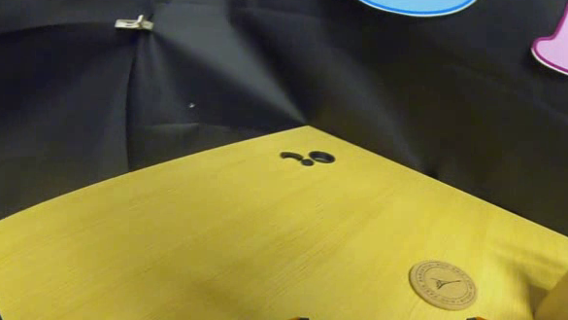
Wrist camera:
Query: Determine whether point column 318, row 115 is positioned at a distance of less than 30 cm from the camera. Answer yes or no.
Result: no
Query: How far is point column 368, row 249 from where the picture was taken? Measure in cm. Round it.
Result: 35 cm
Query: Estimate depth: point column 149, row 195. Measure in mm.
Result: 393 mm
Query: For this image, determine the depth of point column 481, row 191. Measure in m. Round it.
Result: 0.54 m
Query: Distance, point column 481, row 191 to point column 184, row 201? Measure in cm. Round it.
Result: 55 cm
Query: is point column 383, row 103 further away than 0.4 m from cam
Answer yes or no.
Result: yes
